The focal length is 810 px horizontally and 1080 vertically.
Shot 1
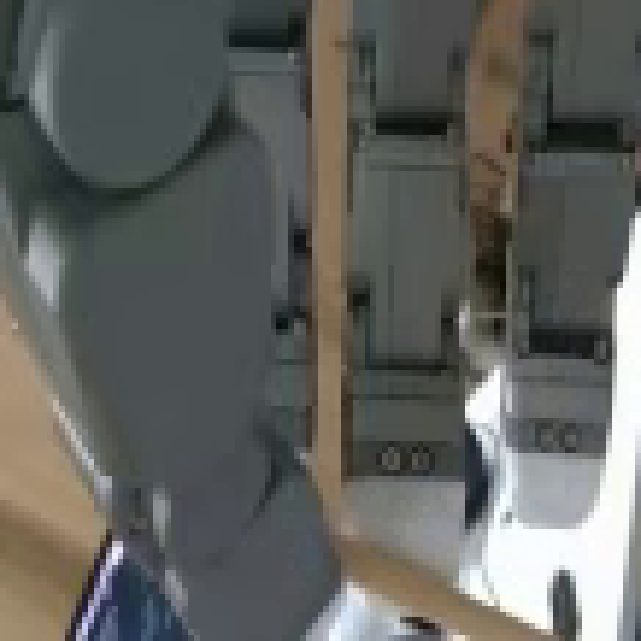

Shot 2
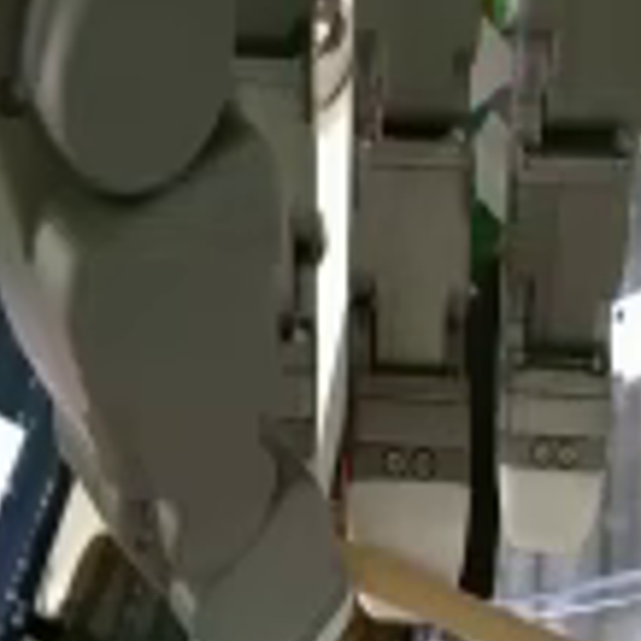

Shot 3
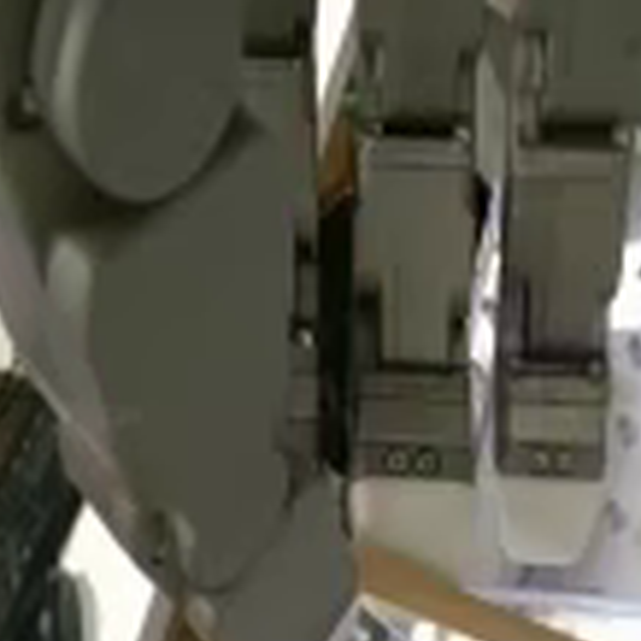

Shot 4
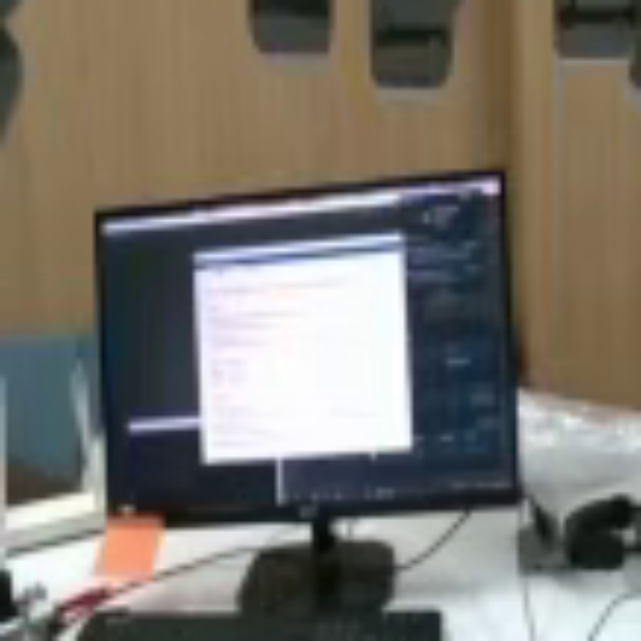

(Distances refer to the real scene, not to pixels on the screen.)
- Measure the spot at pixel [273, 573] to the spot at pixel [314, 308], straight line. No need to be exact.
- 1 ft
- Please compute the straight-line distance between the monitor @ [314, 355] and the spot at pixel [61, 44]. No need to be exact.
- 7 ft
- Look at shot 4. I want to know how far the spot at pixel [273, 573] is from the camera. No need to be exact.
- 4 ft
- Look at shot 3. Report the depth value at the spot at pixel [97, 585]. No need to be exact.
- 2 ft
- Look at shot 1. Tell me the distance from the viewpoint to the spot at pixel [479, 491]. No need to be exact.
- 3 ft
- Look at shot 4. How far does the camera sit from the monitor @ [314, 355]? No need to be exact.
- 3 ft
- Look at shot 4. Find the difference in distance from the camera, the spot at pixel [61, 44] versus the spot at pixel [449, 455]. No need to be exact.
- 6 ft
